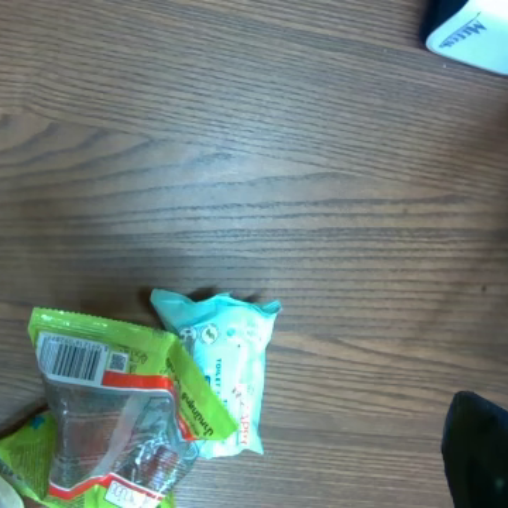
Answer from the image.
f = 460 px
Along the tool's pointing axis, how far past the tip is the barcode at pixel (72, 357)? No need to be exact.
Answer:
roughly 12 centimeters
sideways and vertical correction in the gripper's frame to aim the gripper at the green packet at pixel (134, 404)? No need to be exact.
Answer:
left 3 centimeters; down 12 centimeters
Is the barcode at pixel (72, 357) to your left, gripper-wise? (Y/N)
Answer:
Y
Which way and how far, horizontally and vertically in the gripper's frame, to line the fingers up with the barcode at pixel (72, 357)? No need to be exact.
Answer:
left 7 centimeters; down 8 centimeters
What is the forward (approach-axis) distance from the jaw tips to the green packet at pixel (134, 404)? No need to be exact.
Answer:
roughly 13 centimeters
